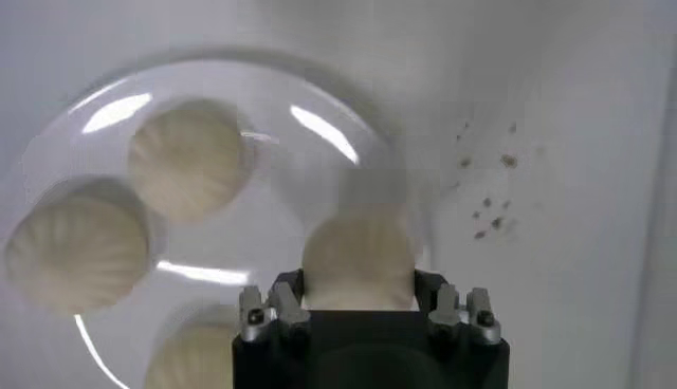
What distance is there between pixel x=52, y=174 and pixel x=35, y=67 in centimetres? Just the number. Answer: 9.0
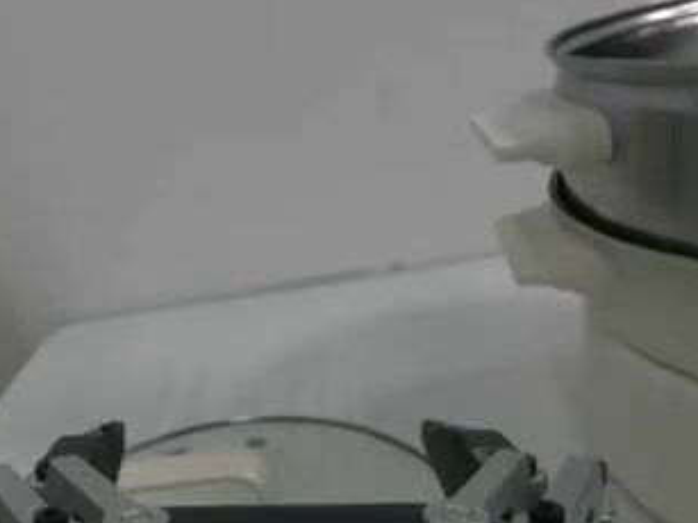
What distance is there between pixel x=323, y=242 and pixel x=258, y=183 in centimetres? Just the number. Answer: 8.5
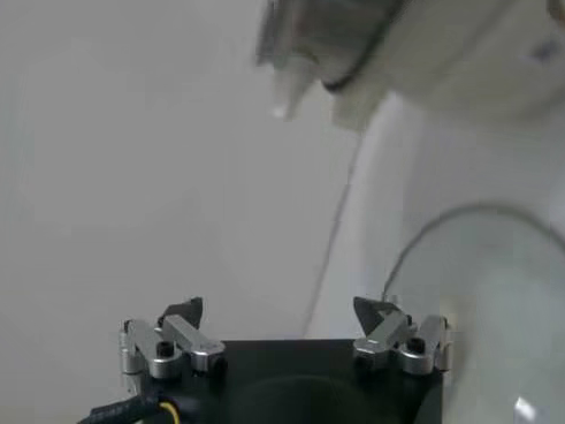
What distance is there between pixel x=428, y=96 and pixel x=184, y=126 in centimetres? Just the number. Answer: 42.8
